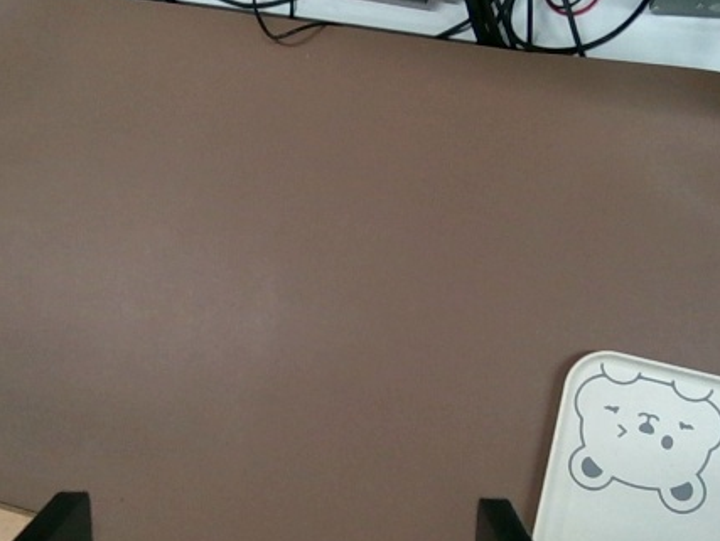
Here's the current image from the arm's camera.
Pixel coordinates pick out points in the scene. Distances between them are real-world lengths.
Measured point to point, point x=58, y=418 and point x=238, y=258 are 20.3 cm apart.
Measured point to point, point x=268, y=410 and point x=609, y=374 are 27.5 cm apart.
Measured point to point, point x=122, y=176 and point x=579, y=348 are 41.3 cm apart.
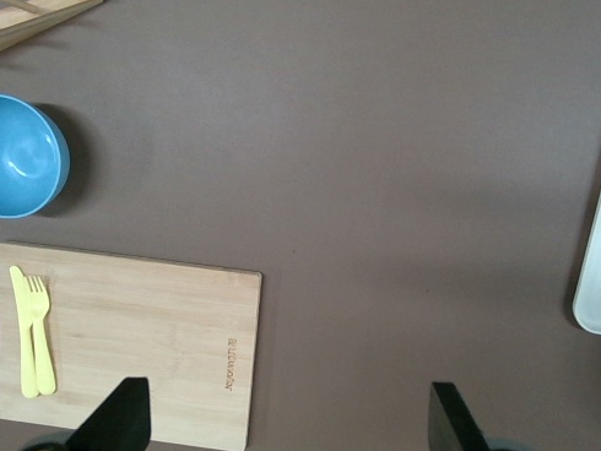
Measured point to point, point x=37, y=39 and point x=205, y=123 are 21.5 cm apart.
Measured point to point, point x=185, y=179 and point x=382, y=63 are 26.4 cm apart.
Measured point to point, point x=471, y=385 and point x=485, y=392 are 2.0 cm apart.
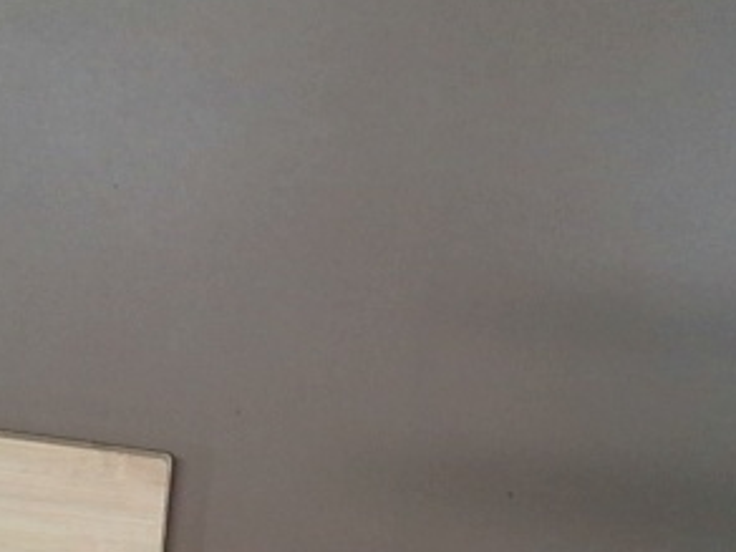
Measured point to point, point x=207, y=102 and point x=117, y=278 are 11.2 cm apart.
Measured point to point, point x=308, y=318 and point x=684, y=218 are 21.7 cm apart.
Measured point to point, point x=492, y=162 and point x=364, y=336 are 12.0 cm apart.
